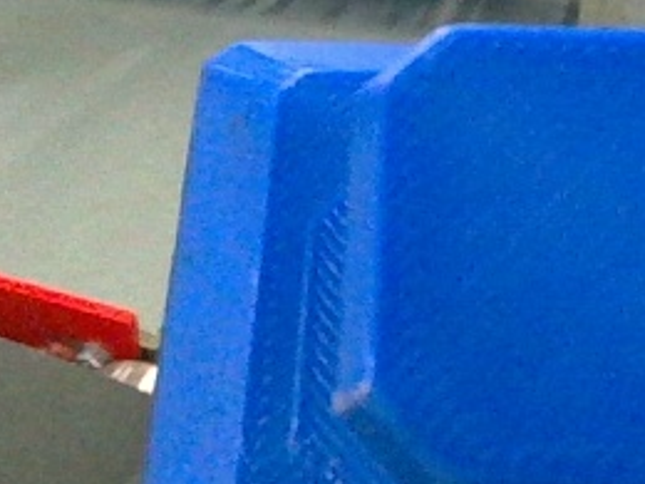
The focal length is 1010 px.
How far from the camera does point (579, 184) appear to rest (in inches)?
2.45

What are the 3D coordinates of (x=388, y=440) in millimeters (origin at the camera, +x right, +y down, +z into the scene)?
(4, 11, 58)

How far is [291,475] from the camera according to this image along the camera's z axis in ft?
0.212

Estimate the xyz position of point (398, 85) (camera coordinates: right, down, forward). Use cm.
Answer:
(0.5, -1.0, 6.2)

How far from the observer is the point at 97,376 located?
0.442 meters

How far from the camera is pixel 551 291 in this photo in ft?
0.199

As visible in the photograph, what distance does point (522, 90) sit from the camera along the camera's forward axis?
62 mm

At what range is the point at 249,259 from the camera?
6.6cm

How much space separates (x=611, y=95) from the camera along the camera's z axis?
0.208 feet

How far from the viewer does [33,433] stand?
41.3cm

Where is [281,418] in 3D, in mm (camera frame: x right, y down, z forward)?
(-3, 11, 66)

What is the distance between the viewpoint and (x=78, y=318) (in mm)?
482
